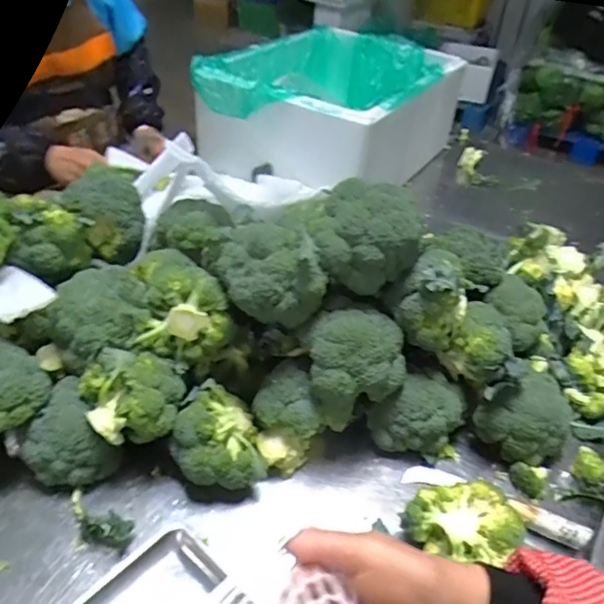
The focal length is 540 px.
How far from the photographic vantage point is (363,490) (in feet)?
2.23

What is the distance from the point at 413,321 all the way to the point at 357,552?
0.34 meters

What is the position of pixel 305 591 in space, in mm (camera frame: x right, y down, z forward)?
(2, 173, 319)

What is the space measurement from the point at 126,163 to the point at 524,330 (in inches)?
26.83

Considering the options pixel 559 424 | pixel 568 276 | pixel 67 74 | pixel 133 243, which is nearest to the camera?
pixel 559 424

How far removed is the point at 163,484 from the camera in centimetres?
64.1

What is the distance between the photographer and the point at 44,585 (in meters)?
0.55

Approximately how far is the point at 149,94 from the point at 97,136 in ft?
0.48

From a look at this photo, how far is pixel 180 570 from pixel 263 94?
2.750ft

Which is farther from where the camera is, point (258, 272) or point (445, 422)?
point (445, 422)

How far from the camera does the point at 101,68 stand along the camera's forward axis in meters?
1.05

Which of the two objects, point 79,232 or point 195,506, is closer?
point 195,506

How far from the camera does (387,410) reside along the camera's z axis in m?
0.65

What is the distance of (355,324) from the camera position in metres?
0.60

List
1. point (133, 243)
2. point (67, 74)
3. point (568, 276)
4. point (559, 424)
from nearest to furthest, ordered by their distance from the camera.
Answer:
point (559, 424) < point (133, 243) < point (568, 276) < point (67, 74)

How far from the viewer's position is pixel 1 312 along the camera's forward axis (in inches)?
22.92

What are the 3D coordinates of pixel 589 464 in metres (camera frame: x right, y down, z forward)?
(0.348, 0.197, 0.651)

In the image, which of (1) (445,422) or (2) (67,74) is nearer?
(1) (445,422)

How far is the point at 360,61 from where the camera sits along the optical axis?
1426 millimetres

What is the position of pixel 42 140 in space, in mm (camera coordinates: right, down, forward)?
(-455, -282, 938)

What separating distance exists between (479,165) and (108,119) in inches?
32.79

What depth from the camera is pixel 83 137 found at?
102.4 centimetres

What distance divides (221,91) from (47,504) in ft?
2.59
